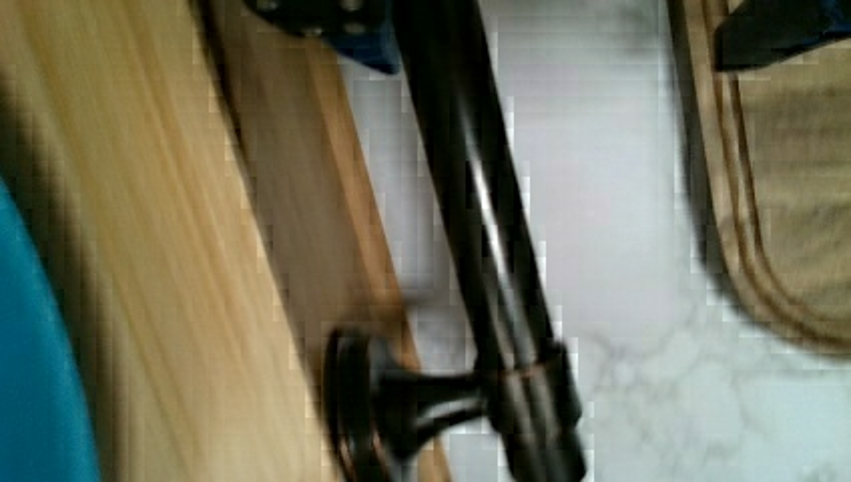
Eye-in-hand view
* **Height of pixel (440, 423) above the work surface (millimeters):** 89
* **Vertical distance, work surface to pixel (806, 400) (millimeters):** 0
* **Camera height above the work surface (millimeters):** 239
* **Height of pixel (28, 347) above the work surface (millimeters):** 147
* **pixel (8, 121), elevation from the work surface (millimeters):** 129
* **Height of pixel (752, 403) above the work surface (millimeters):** 0
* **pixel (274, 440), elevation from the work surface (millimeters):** 128
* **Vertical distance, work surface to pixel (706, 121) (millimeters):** 16
